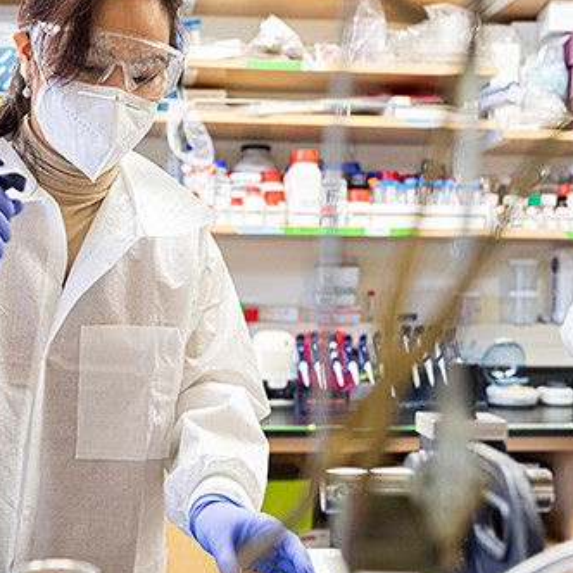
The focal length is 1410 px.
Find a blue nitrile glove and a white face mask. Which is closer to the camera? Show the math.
Blue nitrile glove: at (244, 528), depth: about 134.7 cm
White face mask: at (92, 123), depth: about 149.7 cm
Depths: 134.7 < 149.7
Closer: blue nitrile glove
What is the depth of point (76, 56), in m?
1.463
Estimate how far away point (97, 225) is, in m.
1.603
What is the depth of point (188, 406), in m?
1.636
